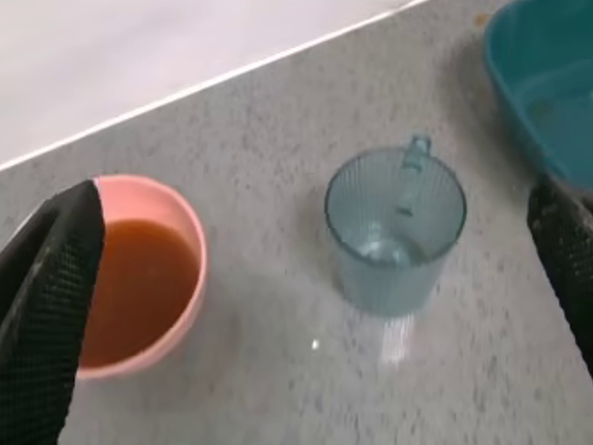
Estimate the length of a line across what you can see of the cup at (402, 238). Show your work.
Physical size ≈ 11.2 cm
Edges: (382, 148), (418, 308)
Size in the image = √((418 - 382)² + (308 - 148)²) = 164 px
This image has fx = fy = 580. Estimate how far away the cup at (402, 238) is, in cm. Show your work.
Distance from the camera = focal length · physical size / size in the image = 580 · 11.2 / 164 = 39.6 cm
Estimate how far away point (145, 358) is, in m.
0.361
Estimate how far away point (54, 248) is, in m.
0.096
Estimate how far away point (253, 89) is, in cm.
54.4
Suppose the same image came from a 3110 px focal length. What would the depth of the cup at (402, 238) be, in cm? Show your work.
Distance from the camera = focal length · physical size / size in the image = 3110 · 11.2 / 164 = 212.4 cm
